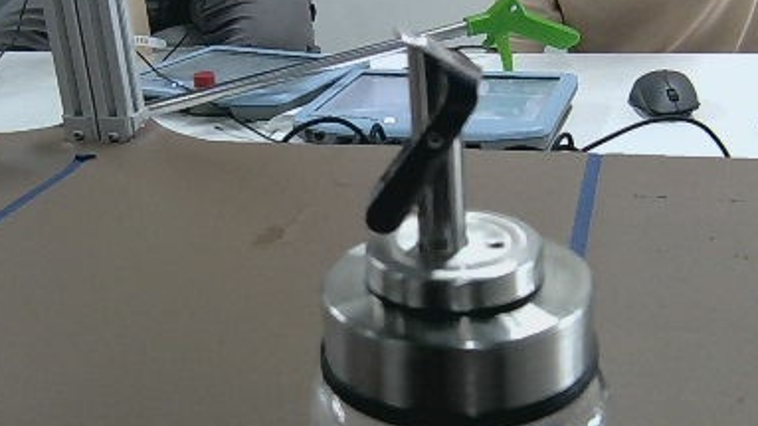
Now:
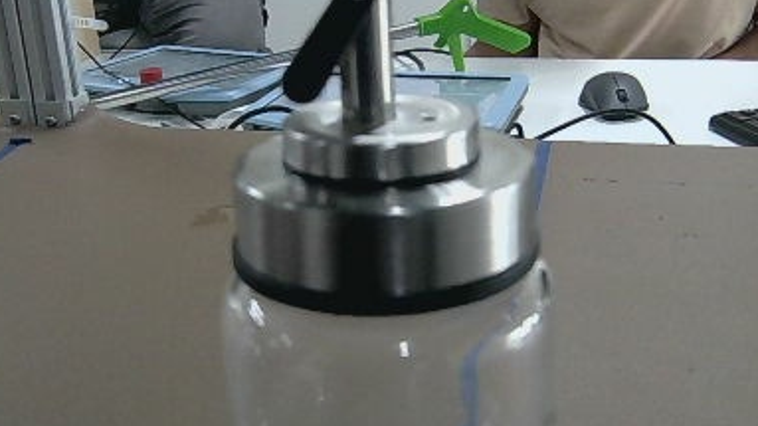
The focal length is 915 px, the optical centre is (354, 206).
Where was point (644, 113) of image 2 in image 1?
[695, 116]
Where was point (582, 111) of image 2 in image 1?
[633, 112]
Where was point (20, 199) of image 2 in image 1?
[88, 218]
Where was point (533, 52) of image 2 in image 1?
[582, 47]
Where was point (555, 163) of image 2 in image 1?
[604, 179]
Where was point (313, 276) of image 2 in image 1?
[393, 396]
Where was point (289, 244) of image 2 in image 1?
[371, 367]
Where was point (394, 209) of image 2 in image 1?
[468, 342]
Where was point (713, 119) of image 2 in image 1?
out of view
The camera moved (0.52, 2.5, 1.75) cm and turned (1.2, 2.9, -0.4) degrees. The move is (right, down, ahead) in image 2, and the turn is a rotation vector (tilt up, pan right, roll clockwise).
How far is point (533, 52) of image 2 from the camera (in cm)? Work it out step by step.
Same point in image 1: (582, 47)
Lens distortion: small
Without the rotation = (582, 47) rotated by (-1.2, -2.9, 0.4) degrees = (534, 70)
Parallax in y = 70 − 52 = 18 px
Pixels from centre = 70 − 206 = -136 px
Depth = (focal length × move down − pixels from centre × move ahead) / parallax = (915 × 2.5 − (-136) × 1.75) / 18 = (2287.5 − (-238)) / 18 = 2525.5 / 18 = 140.3 cm
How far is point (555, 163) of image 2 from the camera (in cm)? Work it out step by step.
Same point in image 1: (604, 179)
Lens distortion: small
Without the rotation = (604, 179) rotated by (-1.2, -2.9, 0.4) degrees = (555, 200)
Parallax in y = 200 − 163 = 37 px
Pixels from centre = 200 − 206 = -6 px
Depth = (focal length × move down − pixels from centre × move ahead) / parallax = (915 × 2.5 − (-6) × 1.75) / 37 = (2287.5 − (-10.5)) / 37 = 2298 / 37 = 62.1 cm
